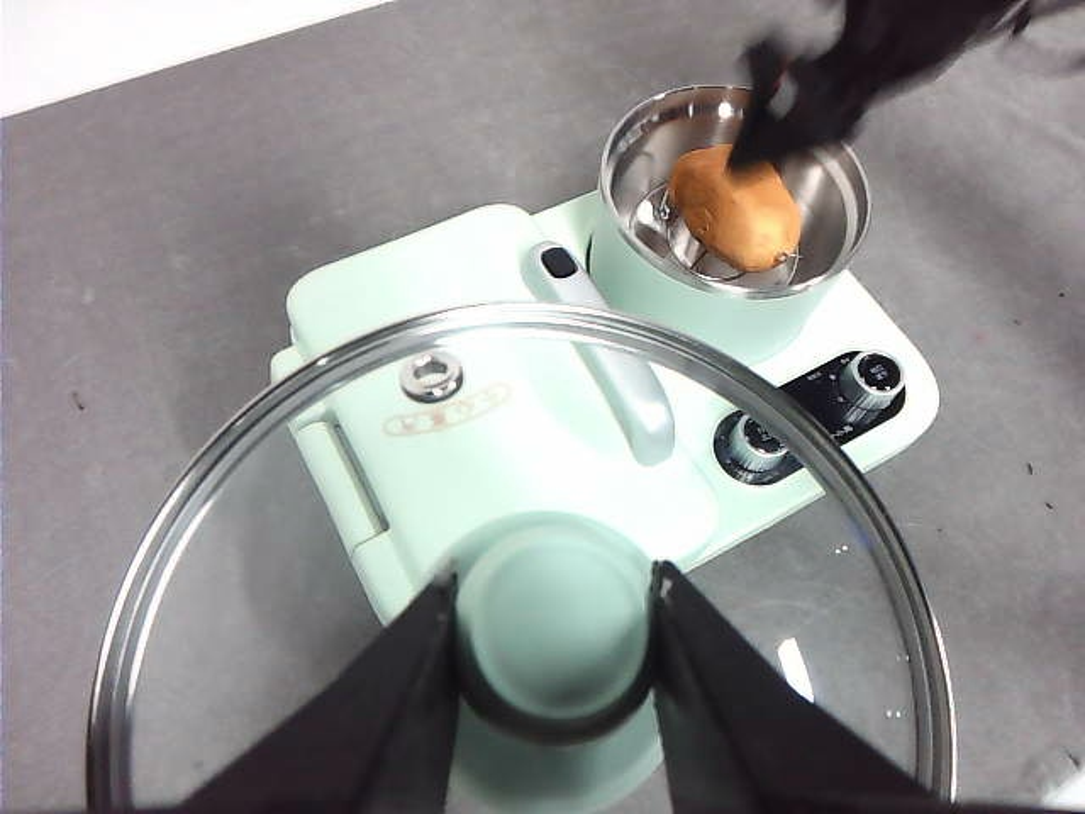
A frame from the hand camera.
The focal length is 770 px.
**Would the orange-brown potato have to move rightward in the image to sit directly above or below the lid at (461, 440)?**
No.

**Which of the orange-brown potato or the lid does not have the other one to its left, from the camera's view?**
The lid.

